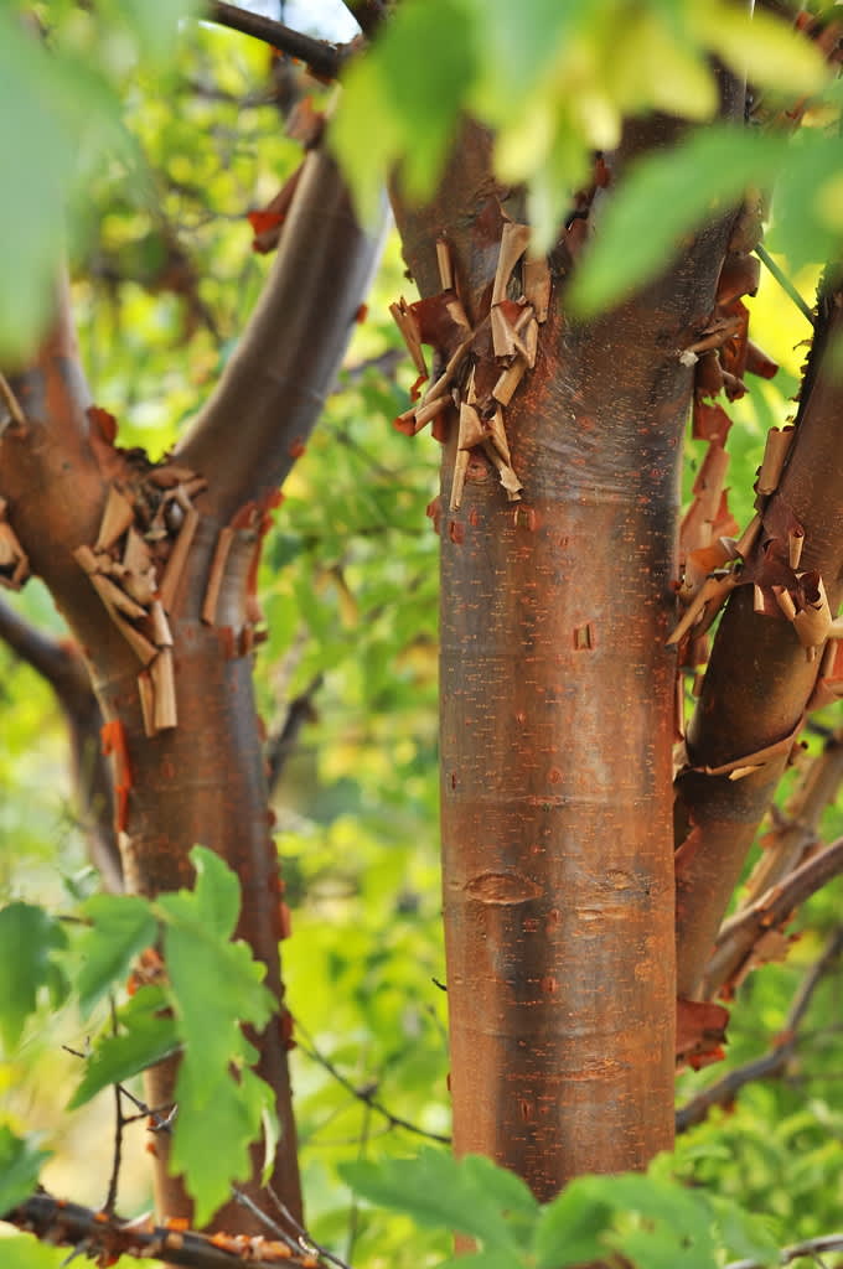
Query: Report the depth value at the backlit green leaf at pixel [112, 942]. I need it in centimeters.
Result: About 50.3cm.
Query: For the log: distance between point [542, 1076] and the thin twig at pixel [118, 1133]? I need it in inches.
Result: About 6.1in.
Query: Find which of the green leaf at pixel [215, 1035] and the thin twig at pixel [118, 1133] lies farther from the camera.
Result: The thin twig.
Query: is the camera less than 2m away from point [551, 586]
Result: Yes.
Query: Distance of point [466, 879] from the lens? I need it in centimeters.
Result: About 66.4cm.
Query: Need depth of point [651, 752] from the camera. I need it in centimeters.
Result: About 66.4cm.
